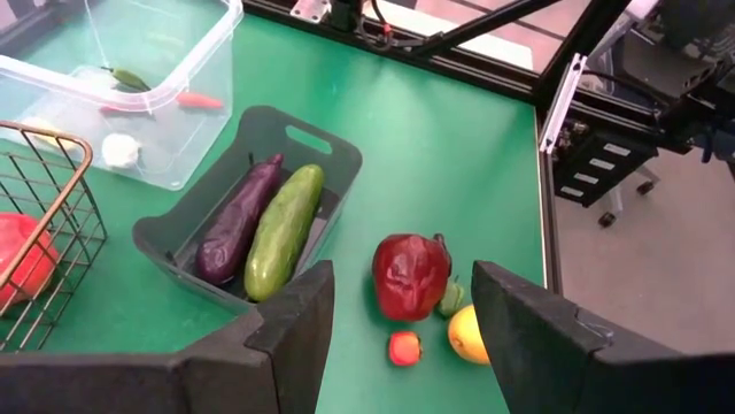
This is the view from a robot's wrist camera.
Query: In inches, what is the displacement from the camera's optical center to the purple eggplant? Use the axes x right, y up, z backward.
Result: (-5.3, -0.3, -14.4)
Query: how far is the green cucumber from the camera along each axis (x right, y up, z backward)? give three numbers in inches.
Result: (-3.4, -0.8, -14.3)
